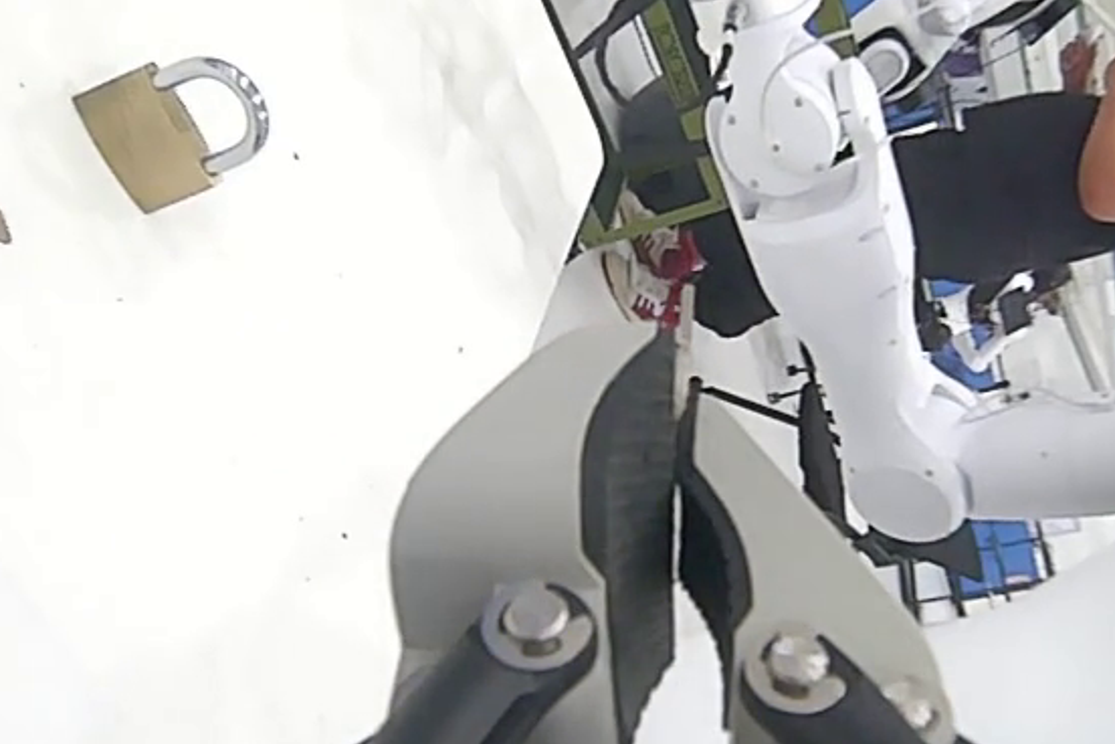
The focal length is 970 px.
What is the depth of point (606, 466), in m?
0.107
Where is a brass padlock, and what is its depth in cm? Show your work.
Position in the image: (138, 122)
Edges: (151, 68), (210, 185)
Size in pixels = sqrt((210 - 151)^2 + (185 - 68)^2) = 131 px
Actual size ≈ 4.1 cm
Distance from the camera = focal length * actual size / size in pixels = 970 * 4.1 / 131 = 30.4 cm
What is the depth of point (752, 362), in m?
3.720
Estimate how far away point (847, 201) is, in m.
0.640
